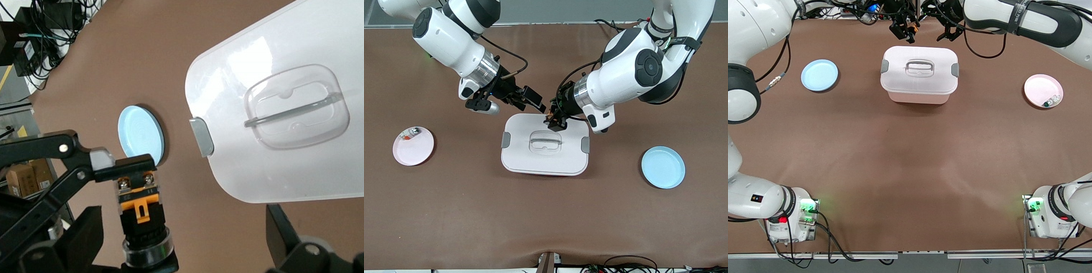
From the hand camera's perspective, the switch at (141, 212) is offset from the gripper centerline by 0.060 meters down.
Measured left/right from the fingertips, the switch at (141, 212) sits 0.050 meters to the left.
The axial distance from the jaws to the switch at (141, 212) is 0.115 meters.
